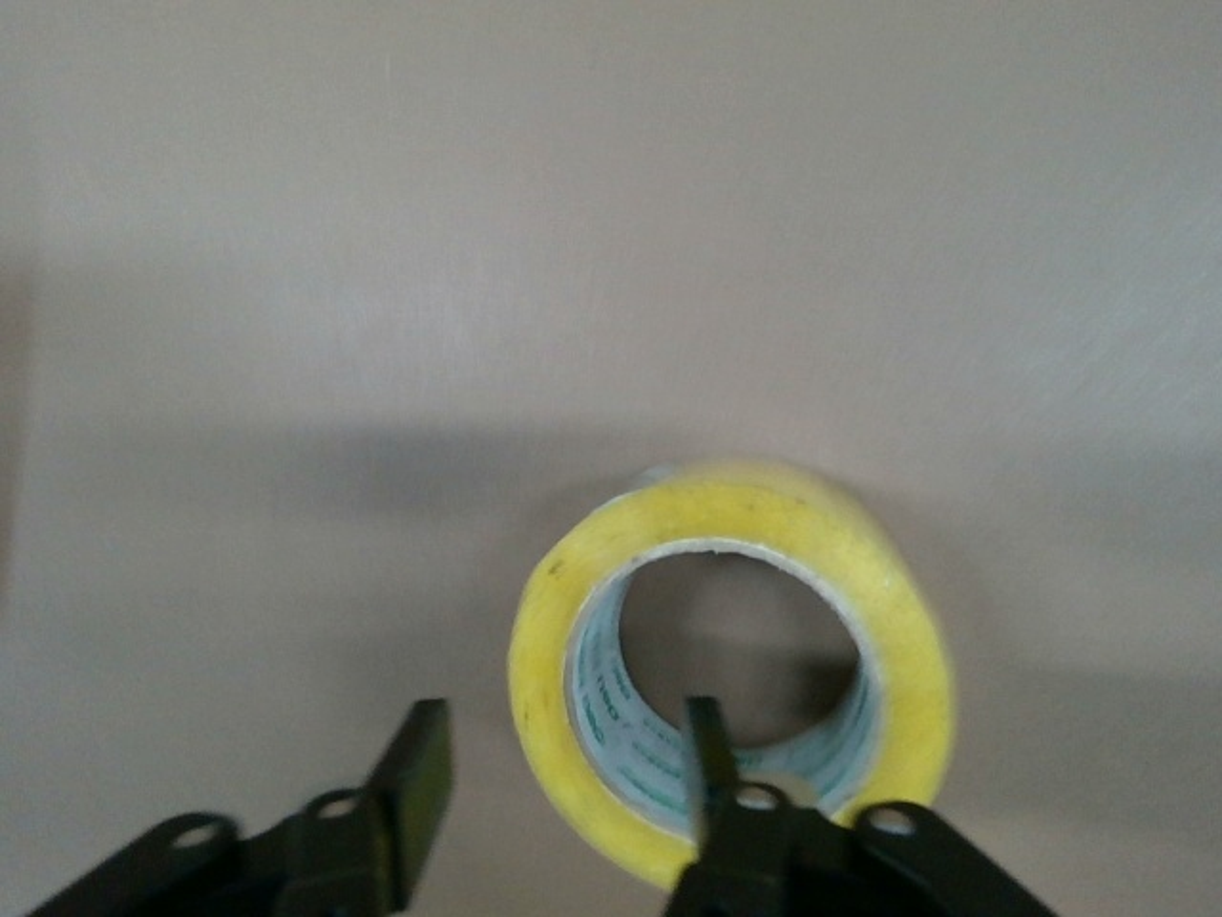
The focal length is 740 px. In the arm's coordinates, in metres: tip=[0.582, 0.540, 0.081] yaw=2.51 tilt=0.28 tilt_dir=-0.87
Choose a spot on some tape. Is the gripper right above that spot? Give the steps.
Tape: pixel (896, 652)
Going straight down, the gripper lands at: (641, 640)
Offset right in the image ≈ 0.071 m
Offset up in the image ≈ 0.015 m
Image right, in the arm's axes = (cos(yaw), sin(yaw)) = (cos(2.51), sin(2.51)) = (-0.807, 0.590)
Image up, in the arm's axes = (-sin(yaw), cos(yaw)) = (-0.590, -0.807)
Move = offset right × image right + offset up × image up = 0.071 × (-0.807, 0.590) + 0.015 × (-0.590, -0.807) = (-0.066, 0.030) m
New position = tip + move = (0.582, 0.540) + (-0.066, 0.030) = (0.516, 0.570) m
Length of the move = √((-0.066)² + 0.030²) = 0.072 m
Lined up (within 0.02 m)? 0.072 ≥ 0.02, so no
